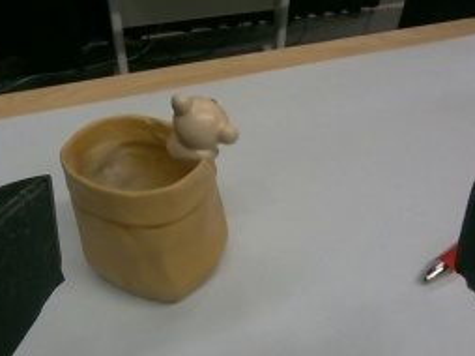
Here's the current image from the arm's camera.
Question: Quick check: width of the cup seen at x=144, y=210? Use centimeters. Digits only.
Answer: 7.2

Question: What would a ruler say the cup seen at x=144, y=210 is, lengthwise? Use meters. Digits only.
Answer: 0.108

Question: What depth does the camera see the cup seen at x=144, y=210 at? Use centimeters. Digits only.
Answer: 18.5

